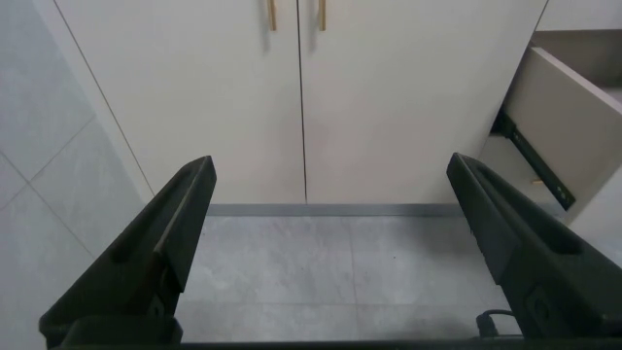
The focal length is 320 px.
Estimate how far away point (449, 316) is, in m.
0.742
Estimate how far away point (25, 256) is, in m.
0.511
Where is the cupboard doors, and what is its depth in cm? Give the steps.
Location: (390, 87)
Opposite edges: (302, 101), (501, 101)
Span in pixels = 501 - 302 = 199 px
Physical span: about 40.6 cm
Depth = focal length * physical span / span in pixels = 320 * 40.6 / 199 = 65.3 cm
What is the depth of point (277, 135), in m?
0.706
